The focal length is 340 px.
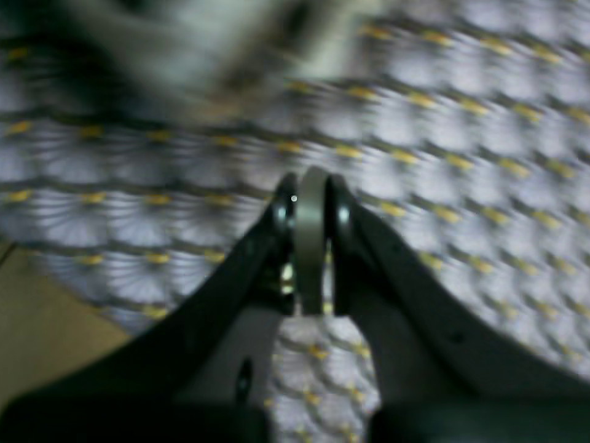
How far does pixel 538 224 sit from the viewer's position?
0.165 m

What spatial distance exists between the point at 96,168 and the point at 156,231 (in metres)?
0.035

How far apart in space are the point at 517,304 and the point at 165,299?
18.7 cm

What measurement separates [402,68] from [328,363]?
151 mm

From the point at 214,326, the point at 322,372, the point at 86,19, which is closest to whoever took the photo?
the point at 214,326

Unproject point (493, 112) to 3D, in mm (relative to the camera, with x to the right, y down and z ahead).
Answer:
(93, -51, 150)

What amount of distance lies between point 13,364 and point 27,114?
1097 mm

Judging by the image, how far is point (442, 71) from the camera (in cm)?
14.4

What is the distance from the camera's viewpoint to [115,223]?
15.5 centimetres

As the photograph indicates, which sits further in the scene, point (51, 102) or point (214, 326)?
point (51, 102)

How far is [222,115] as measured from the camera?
0.478 feet

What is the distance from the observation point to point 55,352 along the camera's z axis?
0.936 metres

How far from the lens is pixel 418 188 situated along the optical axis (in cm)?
15.8

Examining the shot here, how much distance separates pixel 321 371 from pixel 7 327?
1.055m

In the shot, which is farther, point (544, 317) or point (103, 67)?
point (544, 317)

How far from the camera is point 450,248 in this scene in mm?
167

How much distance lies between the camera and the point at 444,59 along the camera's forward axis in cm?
14.3

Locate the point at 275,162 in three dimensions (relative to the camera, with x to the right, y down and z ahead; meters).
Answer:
(-0.008, -0.026, 0.152)

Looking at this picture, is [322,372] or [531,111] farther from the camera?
[322,372]

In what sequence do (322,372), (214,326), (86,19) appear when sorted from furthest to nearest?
(322,372) > (86,19) > (214,326)

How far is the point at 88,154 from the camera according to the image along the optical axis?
0.484 ft

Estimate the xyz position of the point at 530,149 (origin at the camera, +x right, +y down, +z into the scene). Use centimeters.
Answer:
(11.5, -3.5, 15.5)

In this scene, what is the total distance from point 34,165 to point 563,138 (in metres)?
0.239
